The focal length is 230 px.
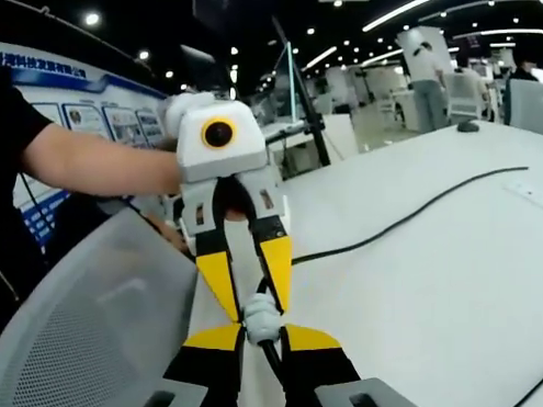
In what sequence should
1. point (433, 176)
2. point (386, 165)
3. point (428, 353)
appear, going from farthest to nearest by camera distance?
point (386, 165) → point (433, 176) → point (428, 353)

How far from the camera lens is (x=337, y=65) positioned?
487.4cm

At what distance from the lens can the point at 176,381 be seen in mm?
50

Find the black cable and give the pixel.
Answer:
[273, 360]

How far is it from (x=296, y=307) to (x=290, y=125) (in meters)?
0.512

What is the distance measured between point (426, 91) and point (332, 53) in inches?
123.73

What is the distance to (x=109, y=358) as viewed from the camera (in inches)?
6.17

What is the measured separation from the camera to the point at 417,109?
2694 mm

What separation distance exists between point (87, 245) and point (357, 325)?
343 mm

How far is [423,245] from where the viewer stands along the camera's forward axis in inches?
9.98

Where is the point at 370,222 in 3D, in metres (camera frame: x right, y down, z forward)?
(0.158, 0.028, 0.347)

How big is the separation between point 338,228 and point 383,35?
596.1 cm

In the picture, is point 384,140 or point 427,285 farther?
point 384,140

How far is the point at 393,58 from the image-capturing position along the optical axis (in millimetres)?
4127

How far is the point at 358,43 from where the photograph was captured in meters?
4.378

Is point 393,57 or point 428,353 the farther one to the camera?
point 393,57

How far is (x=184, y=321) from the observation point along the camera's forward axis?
11.09 inches

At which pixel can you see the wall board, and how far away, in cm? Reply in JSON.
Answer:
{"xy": [74, 89], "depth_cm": 153.2}

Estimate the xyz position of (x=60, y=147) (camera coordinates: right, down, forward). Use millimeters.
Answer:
(-321, -93, 240)
